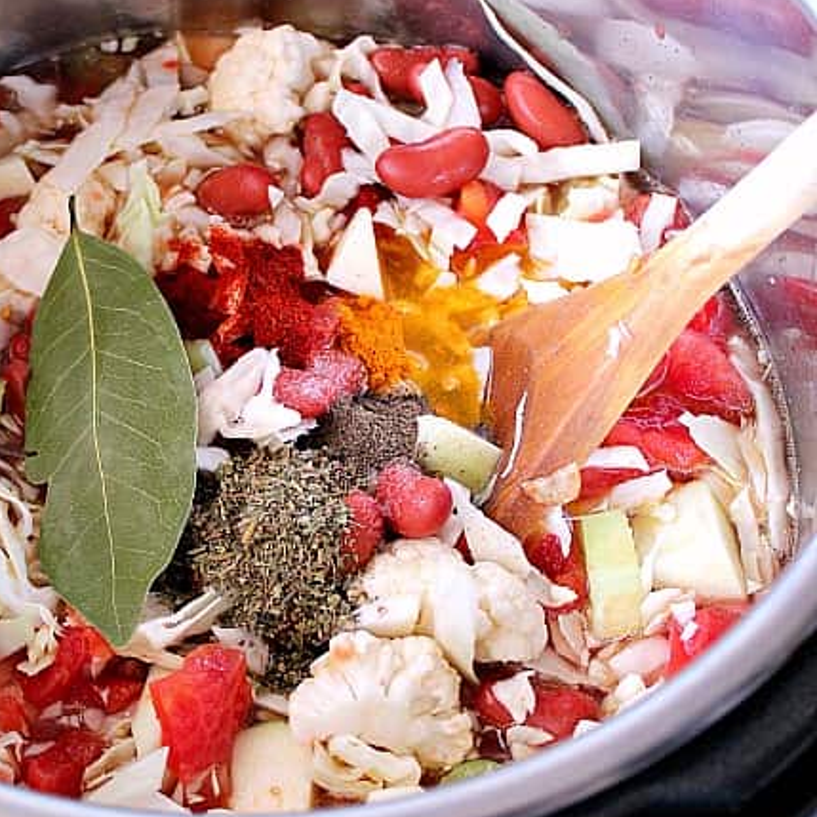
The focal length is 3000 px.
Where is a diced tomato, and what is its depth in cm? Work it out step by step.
Position in the image: (202, 711)
Opposite edges: (187, 787), (218, 644)
Apparent size = √((218 - 187)² + (787 - 644)²) = 146 px
Real size ≈ 2.6 cm
Depth = focal length · real size / apparent size = 3000 · 2.6 / 146 = 53.4 cm
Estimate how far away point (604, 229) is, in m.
0.62
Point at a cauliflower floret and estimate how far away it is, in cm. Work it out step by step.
Position in the image: (385, 697)
Opposite edges: (303, 680), (469, 718)
Apparent size = √((469 - 303)² + (718 - 680)²) = 170 px
Real size ≈ 3.0 cm
Depth = focal length · real size / apparent size = 3000 · 3.0 / 170 = 52.9 cm
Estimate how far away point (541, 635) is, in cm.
55.9
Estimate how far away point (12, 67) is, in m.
0.66
